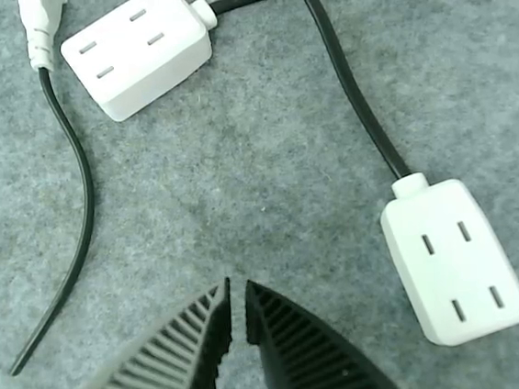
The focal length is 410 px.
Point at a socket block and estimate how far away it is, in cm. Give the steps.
Pixel: (455, 261)
Edge pixels: (415, 175), (484, 335)
Apparent size = sqrt((484 - 415)**2 + (335 - 175)**2) = 174 px
True size ~ 5.6 cm
Distance = focal length * true size / apparent size = 410 * 5.6 / 174 = 13.2 cm
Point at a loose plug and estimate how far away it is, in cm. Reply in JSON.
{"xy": [39, 27], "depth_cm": 17.5}
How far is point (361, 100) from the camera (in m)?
0.17
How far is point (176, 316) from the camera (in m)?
0.11
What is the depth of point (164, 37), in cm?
16.5
